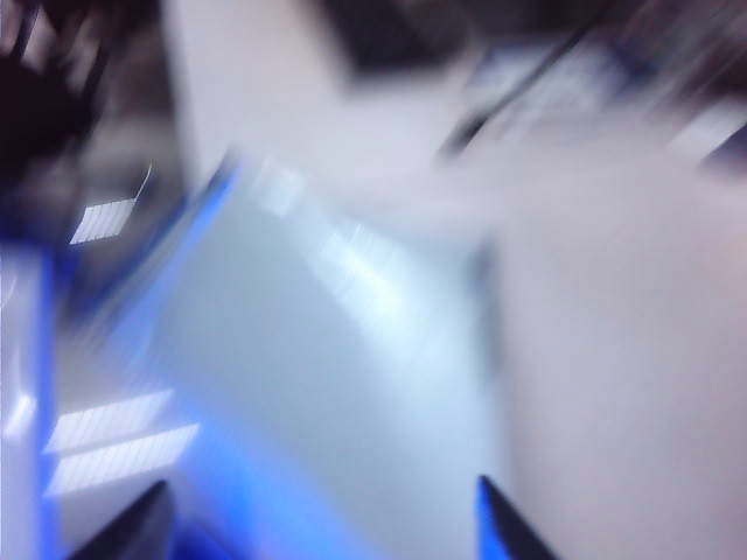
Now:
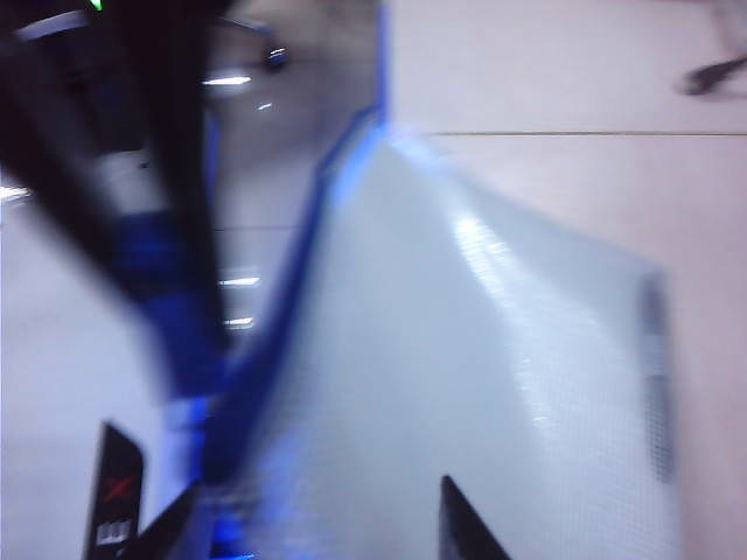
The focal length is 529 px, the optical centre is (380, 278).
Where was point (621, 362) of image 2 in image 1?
[420, 370]
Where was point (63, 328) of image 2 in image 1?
out of view
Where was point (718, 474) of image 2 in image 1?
[512, 444]
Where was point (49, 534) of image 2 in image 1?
out of view
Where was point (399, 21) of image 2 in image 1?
[201, 127]
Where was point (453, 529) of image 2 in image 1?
on the gripper
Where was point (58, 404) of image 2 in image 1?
out of view
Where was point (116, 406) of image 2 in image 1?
out of view
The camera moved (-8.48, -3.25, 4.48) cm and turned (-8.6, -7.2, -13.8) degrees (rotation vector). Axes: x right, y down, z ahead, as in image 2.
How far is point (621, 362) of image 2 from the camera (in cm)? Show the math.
Same point in image 1: (420, 370)
Lens distortion: small
Without the rotation = (420, 370) rotated by (8.6, 7.2, 13.8) degrees = (472, 306)
Parallax in x = 472 - 621 = -149 px
Pixels from centre = 472 - 380 = 92 px
Depth = (focal length * move right - pixels from centre * move ahead) / parallax = (529 * (-8.48) - 92 * 4.48) / (-149) = (-4485.92 - 412.16) / (-149) = -4898.08 / (-149) = 32.9 cm
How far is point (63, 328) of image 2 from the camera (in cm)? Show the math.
Same point in image 1: out of view, so can't triangulate
Depth by eye ≈ 34.8 cm
